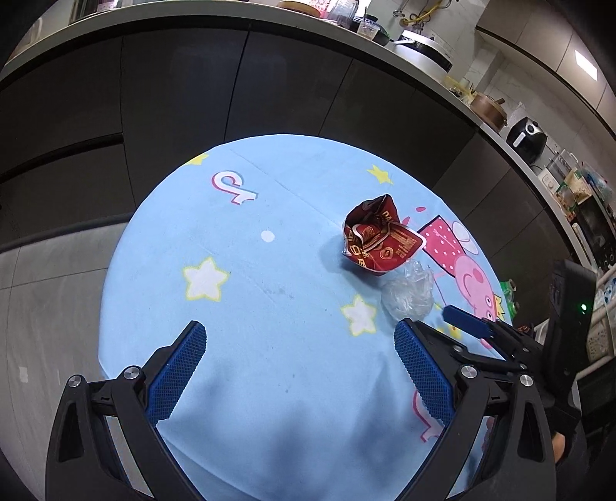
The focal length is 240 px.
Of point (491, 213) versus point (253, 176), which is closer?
point (253, 176)

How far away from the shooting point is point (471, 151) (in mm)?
1072

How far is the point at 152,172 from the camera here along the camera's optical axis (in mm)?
636

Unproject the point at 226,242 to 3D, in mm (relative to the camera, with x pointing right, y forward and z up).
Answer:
(-66, 201, 15)

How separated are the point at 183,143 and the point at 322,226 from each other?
0.622m

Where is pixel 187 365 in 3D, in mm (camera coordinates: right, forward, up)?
(-52, 89, -48)

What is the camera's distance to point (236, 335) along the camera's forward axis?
0.160 metres

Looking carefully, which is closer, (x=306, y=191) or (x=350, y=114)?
(x=306, y=191)

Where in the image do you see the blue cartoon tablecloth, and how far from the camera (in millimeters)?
(270, 293), 188 millimeters

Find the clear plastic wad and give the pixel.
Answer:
(408,295)

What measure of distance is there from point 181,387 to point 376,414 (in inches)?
5.91

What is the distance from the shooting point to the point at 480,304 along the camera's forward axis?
27.4 cm

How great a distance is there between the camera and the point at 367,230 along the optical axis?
0.231 meters

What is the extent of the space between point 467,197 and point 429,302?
1.399 metres

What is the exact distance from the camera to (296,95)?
2.015 feet

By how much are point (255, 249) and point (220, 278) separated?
4.2 centimetres

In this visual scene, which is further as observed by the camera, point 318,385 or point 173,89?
point 173,89

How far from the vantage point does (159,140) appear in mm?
558

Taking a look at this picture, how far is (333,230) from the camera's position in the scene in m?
0.253
